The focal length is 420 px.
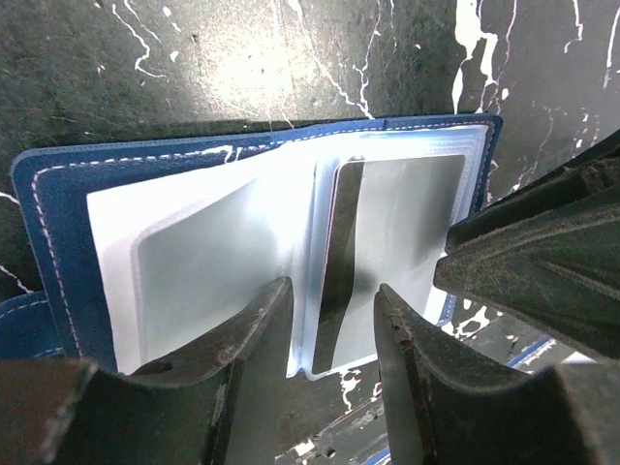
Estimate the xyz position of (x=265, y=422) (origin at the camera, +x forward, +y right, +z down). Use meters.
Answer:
(0.096, -0.010, 0.044)

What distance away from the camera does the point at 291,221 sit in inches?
5.47

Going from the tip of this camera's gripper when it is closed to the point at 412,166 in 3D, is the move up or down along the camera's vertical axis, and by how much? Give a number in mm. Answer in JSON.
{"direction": "up", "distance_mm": 43}

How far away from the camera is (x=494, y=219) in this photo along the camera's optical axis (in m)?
0.151

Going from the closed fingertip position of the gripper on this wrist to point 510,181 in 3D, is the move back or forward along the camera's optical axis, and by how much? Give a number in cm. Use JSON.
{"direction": "forward", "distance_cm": 4.0}

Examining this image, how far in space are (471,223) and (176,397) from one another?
0.136 m

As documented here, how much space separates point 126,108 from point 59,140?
0.016 metres

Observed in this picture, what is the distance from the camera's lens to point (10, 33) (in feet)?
0.281

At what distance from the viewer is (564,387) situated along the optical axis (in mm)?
31

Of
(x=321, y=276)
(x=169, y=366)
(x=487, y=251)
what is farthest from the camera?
(x=321, y=276)

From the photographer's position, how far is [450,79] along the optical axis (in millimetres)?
143

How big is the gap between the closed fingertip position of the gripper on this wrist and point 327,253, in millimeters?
12

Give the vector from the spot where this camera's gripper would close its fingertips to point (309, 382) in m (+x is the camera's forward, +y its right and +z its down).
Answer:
(0.040, -0.007, 0.048)

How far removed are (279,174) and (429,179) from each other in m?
0.060

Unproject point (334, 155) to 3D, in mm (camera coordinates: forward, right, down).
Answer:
(135, 8, -25)

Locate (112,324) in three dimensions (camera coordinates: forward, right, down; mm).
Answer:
(120, -55, 26)

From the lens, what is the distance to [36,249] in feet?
0.338

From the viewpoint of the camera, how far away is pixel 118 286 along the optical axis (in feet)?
0.381

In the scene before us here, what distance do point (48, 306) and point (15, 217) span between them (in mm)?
25

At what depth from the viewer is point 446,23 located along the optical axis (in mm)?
131

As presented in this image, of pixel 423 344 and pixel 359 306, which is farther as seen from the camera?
pixel 359 306

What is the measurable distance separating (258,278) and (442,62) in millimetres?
95

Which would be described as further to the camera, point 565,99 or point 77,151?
point 565,99

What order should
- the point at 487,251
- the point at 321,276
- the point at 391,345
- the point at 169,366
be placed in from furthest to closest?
the point at 321,276 → the point at 487,251 → the point at 391,345 → the point at 169,366

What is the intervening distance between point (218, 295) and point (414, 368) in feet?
0.255

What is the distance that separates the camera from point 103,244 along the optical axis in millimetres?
110
